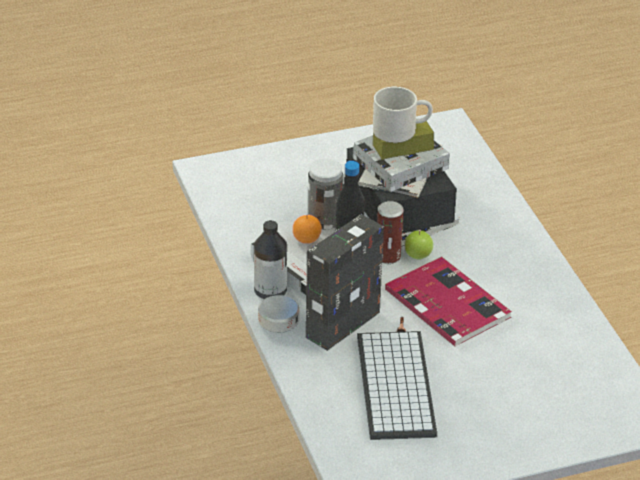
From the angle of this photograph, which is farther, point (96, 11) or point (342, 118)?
point (96, 11)

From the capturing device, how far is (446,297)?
163.42 inches

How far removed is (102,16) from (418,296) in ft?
8.25

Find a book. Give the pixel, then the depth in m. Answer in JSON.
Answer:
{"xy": [448, 301], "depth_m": 4.141}

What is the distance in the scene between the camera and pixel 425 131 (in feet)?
14.04

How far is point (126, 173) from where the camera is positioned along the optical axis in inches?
224.34

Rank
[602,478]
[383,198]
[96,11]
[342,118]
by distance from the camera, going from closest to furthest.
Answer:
1. [383,198]
2. [602,478]
3. [342,118]
4. [96,11]

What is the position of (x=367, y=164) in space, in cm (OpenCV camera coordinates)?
(10.2, -16.2, 430.9)

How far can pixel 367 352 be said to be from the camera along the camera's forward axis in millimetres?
4014

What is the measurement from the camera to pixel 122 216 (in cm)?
554.1

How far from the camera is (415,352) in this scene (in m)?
4.01

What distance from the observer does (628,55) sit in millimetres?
6222

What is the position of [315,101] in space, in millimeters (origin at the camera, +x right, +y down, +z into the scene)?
(-13, -415, 5997)

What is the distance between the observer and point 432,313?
161.81 inches

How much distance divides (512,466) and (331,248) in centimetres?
55.4

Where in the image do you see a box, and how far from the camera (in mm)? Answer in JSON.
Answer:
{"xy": [344, 281], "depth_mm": 3970}

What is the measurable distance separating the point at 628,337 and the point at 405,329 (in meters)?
1.27

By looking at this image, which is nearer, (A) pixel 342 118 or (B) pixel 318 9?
(A) pixel 342 118

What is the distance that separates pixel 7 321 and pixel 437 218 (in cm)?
139.1
